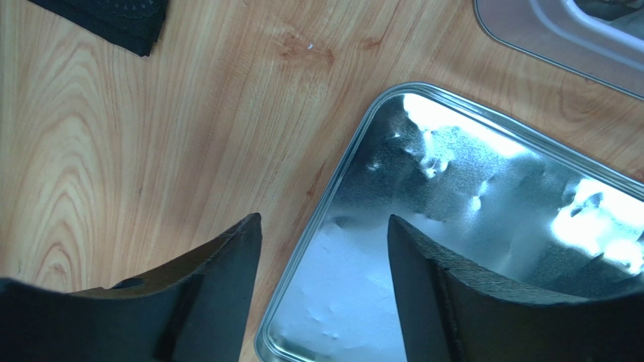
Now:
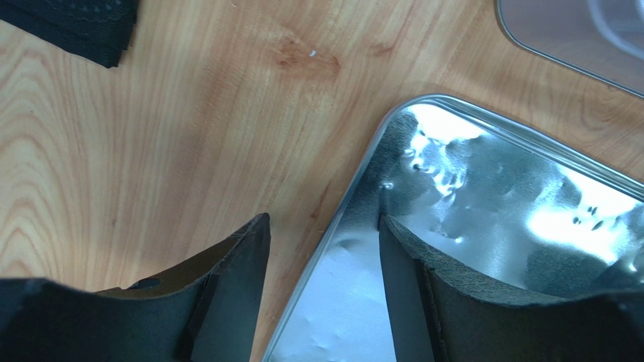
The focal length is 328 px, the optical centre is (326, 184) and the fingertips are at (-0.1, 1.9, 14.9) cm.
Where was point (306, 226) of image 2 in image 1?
[303, 202]
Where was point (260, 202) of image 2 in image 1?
[263, 178]
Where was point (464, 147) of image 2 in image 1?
[447, 133]
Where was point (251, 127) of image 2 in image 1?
[257, 110]
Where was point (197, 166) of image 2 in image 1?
[210, 144]
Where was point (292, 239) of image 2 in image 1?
[290, 214]
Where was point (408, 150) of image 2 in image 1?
[394, 135]
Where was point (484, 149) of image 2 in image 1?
[467, 136]
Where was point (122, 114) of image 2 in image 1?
[151, 97]
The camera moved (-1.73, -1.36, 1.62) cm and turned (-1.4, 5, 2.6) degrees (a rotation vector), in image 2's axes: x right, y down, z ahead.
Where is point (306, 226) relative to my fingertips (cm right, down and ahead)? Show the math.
In image 1: (303, 202)
Lens distortion: small
Corrected for the turn = (303, 202) rotated by (1.4, -5, -2.6) degrees = (275, 196)
Parallax in x = 275 - 306 = -31 px
Pixels from centre = 275 - 326 = -51 px
Depth = (focal length * move right - pixels from centre * move ahead) / parallax = (328 * (-1.73) - (-51) * 1.62) / (-31) = (-567.44 - (-82.62)) / (-31) = -484.82 / (-31) = 15.6 cm
Right of the camera = (x - centre x) * depth / focal length = (306 - 326) * 15.6 / 328 = -1.0 cm
Down from the camera = (y - centre y) * depth / focal length = (226 - 184) * 15.6 / 328 = 2.0 cm
Offset = (right, down, depth) - fingertips = (-1.0, 2.0, 15.6) - (-0.1, 1.9, 14.9) = (-0.9, 0.1, 0.7) cm
Would the fingertips close on that exact spot? yes
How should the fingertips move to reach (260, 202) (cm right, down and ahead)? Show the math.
In image 1: (263, 178)
Lens distortion: small
Corrected for the turn = (263, 178) rotated by (1.4, -5, -2.6) degrees = (232, 173)
Parallax in y = 173 - 202 = -29 px
Pixels from centre = 173 - 184 = -11 px
Depth = (focal length * move down - pixels from centre * move ahead) / parallax = (328 * (-1.36) - (-11) * 1.62) / (-29) = (-446.08 - (-17.82)) / (-29) = -428.26 / (-29) = 14.8 cm
Right of the camera = (x - centre x) * depth / focal length = (260 - 326) * 14.8 / 328 = -3.0 cm
Down from the camera = (y - centre y) * depth / focal length = (202 - 184) * 14.8 / 328 = 0.8 cm
Offset = (right, down, depth) - fingertips = (-3.0, 0.8, 14.8) - (-0.1, 1.9, 14.9) = (-2.9, -1.1, -0.1) cm
Would the fingertips close on that exact spot? maybe
